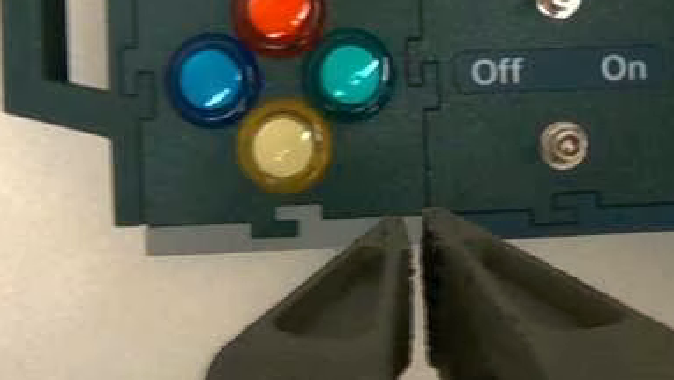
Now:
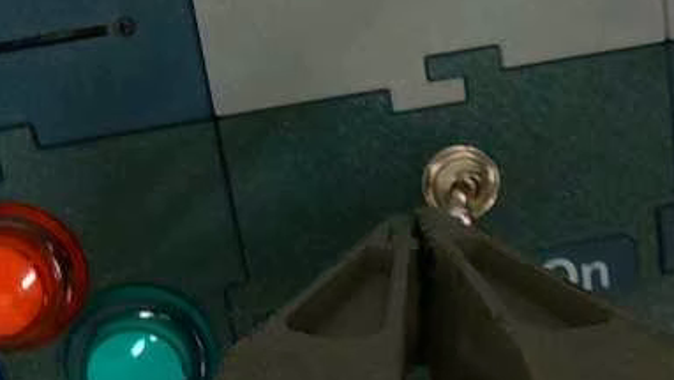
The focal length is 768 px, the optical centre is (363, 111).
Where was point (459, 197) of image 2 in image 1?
[555, 3]
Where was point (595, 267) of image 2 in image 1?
[637, 64]
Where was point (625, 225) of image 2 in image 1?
[657, 39]
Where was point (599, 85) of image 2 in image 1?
out of view
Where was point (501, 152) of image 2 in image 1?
out of view
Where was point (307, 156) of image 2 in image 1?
out of view
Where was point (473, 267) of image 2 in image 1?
on the gripper
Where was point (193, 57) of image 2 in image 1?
out of view
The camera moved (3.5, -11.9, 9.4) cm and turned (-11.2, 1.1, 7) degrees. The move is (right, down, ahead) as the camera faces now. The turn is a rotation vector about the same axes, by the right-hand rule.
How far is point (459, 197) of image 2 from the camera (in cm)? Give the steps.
Match in image 1: (555, 3)
Lens distortion: small
With the camera's turn undone = (555, 3) rotated by (11.2, -1.1, -7) degrees = (524, -179)
Shift in y = -179 - 197 = -376 px
Pixels from centre = -179 - 111 = -290 px
Depth = (focal length * move down - pixels from centre * move ahead) / shift = (768 * (-11.9) - (-290) * 9.4) / (-376) = (-9139.2 - (-2726)) / (-376) = -6413.2 / (-376) = 17.1 cm
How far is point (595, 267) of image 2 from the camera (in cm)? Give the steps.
Match in image 1: (637, 64)
Lens distortion: small
With the camera's turn undone = (637, 64) rotated by (11.2, -1.1, -7) degrees = (613, -123)
Shift in y = -123 - 267 = -390 px
Pixels from centre = -123 - 111 = -234 px
Depth = (focal length * move down - pixels from centre * move ahead) / shift = (768 * (-11.9) - (-234) * 9.4) / (-390) = (-9139.2 - (-2199.6)) / (-390) = -6939.6 / (-390) = 17.8 cm
